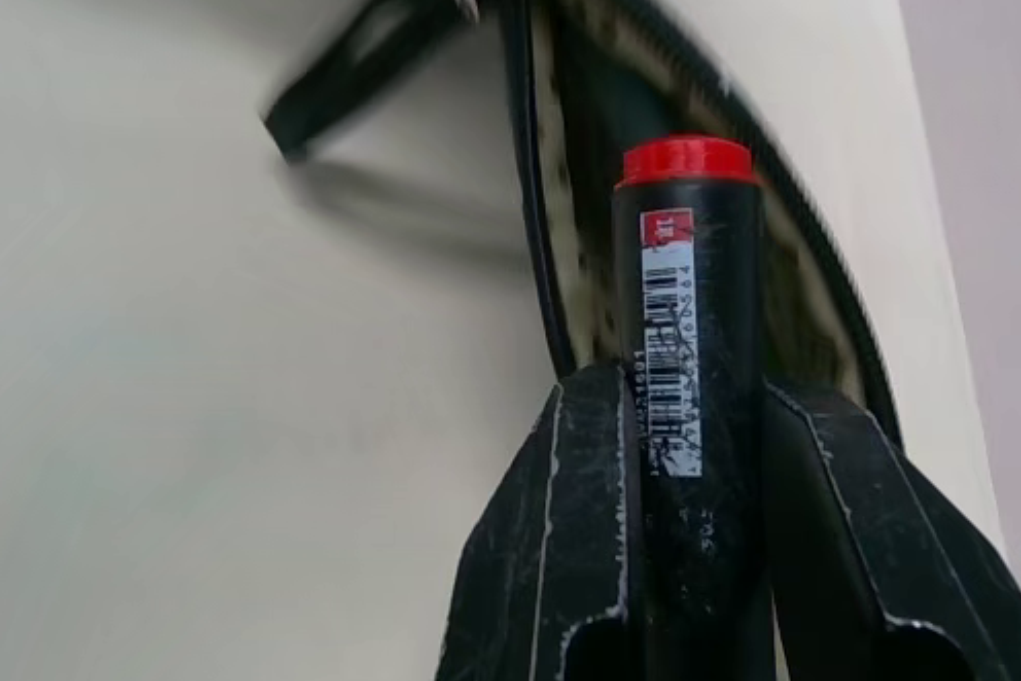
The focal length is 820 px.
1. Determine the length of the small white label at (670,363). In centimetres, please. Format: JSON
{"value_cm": 3.0}
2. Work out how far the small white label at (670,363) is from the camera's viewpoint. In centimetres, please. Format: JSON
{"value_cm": 9.1}
